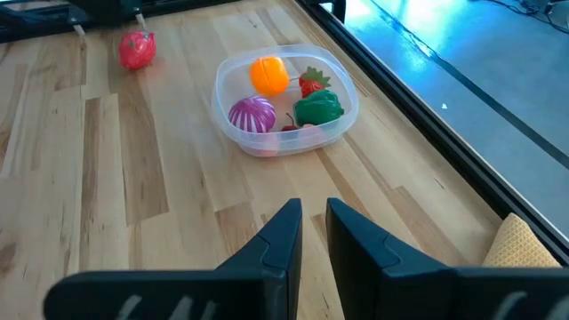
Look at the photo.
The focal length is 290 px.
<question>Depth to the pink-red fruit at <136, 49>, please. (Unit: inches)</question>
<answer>The pink-red fruit at <136, 49> sits about 17.1 inches away.</answer>
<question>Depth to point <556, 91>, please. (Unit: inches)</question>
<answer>Point <556, 91> sits about 72.2 inches away.</answer>
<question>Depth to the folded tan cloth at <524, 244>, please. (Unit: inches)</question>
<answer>The folded tan cloth at <524, 244> sits about 10.0 inches away.</answer>
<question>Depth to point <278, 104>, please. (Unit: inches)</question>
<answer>Point <278, 104> sits about 15.8 inches away.</answer>
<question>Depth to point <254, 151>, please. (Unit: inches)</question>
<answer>Point <254, 151> sits about 13.5 inches away.</answer>
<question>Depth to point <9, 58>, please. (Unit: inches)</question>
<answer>Point <9, 58> sits about 18.7 inches away.</answer>
